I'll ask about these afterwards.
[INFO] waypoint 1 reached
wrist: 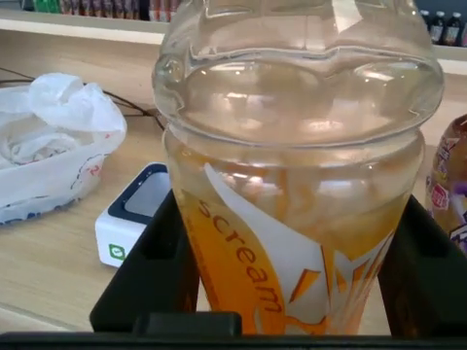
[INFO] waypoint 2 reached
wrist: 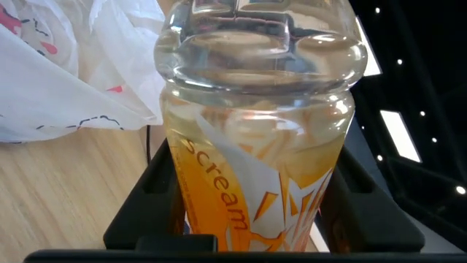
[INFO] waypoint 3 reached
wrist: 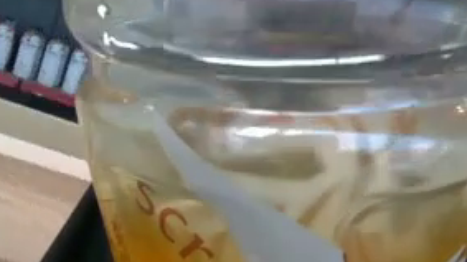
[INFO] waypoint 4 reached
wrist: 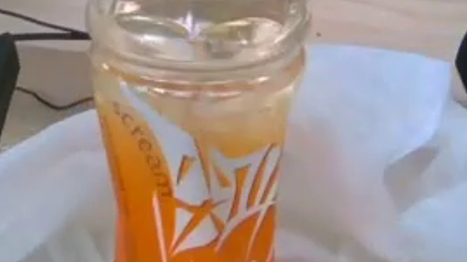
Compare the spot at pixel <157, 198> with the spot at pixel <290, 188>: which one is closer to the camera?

the spot at pixel <157, 198>

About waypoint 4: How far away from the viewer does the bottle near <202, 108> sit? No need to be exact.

13 cm

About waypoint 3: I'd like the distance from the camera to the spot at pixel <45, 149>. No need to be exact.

46 cm

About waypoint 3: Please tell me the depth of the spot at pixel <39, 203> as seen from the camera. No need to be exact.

55 cm

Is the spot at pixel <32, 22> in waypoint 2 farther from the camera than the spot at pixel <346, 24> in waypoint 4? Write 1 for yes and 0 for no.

0

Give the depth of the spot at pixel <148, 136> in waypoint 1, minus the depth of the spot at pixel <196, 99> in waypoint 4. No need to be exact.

45 cm

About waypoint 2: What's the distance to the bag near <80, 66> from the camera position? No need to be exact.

23 cm

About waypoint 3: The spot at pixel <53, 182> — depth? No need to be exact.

55 cm

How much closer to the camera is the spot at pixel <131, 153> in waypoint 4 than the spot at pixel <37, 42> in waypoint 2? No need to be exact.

8 cm

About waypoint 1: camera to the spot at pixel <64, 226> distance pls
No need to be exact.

38 cm

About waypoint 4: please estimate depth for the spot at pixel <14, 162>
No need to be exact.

22 cm

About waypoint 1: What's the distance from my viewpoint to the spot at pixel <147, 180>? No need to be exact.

33 cm

